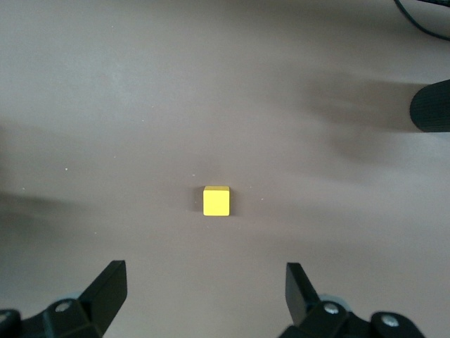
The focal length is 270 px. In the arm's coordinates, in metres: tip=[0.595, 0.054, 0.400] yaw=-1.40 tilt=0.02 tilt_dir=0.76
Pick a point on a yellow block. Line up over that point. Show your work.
Yellow block: pixel (216, 195)
Spot straight below the gripper: (222, 180)
Error right in the picture ≈ -0.011 m
Error up in the picture ≈ -0.022 m
Picture right, in the arm's axes = (cos(yaw), sin(yaw)) = (cos(-1.40), sin(-1.40)) = (0.170, -0.985)
Picture up, in the arm's axes = (-sin(yaw), cos(yaw)) = (0.985, 0.170)
Move = error right × picture right + error up × picture up = -0.011 × (0.170, -0.985) + (-0.022) × (0.985, 0.170) = (-0.024, 0.007) m
Target = tip + move = (0.595, 0.054) + (-0.024, 0.007) = (0.571, 0.061) m
Length of the move = √((-0.024)² + 0.007²) = 0.025 m
Lined up already (within 0.02 m)? 0.025 ≥ 0.02, so no
